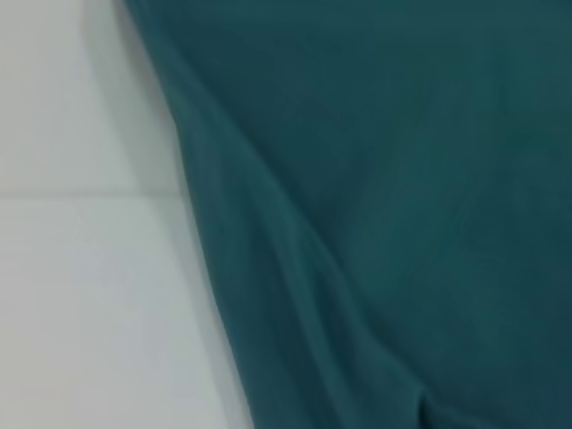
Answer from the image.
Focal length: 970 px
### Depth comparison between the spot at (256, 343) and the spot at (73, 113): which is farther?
The spot at (73, 113)

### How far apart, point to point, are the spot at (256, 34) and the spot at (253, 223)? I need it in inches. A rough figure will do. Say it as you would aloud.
Three inches

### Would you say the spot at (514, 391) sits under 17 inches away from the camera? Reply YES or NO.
YES

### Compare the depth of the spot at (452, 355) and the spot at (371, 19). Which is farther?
The spot at (371, 19)

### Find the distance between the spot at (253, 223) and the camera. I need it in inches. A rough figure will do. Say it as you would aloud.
Eleven inches

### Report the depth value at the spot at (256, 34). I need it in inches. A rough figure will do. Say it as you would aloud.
Thirteen inches

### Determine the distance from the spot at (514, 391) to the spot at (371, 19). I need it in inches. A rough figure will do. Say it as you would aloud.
Six inches

